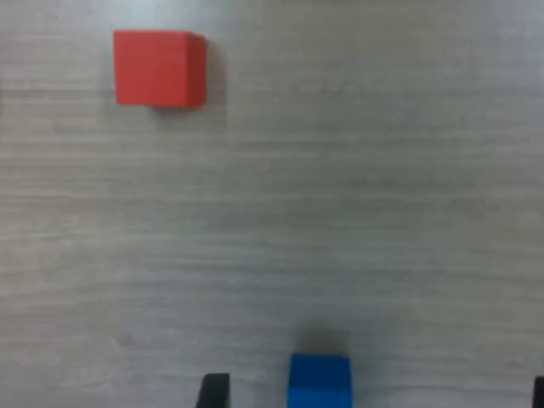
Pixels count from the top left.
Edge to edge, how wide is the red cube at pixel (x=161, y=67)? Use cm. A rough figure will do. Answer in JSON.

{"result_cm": 3}

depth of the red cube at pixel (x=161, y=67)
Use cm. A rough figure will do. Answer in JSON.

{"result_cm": 18}

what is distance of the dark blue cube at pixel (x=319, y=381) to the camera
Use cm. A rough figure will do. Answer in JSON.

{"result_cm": 21}

